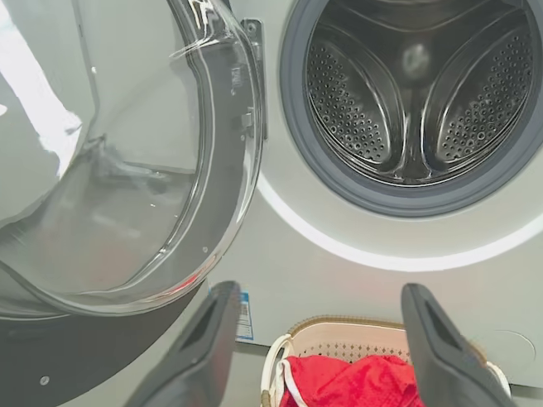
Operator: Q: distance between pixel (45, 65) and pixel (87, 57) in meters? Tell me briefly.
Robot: The vector from pixel (45, 65) to pixel (87, 57) has a length of 0.027 metres.
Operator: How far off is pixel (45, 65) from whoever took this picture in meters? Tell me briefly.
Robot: Along the camera's viewing axis, pixel (45, 65) is 0.246 metres out.
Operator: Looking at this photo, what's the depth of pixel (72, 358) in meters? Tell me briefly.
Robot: Seen from the camera, pixel (72, 358) lies at a depth of 0.328 metres.
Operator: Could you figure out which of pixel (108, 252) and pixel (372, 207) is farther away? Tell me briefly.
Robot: As for pixel (108, 252) and pixel (372, 207), the farther away is pixel (372, 207).
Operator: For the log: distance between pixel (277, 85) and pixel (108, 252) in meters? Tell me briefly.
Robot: The estimated distance from pixel (108, 252) to pixel (277, 85) is 0.288 metres.
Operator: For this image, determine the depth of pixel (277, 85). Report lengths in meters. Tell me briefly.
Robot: The depth of pixel (277, 85) is 0.504 metres.
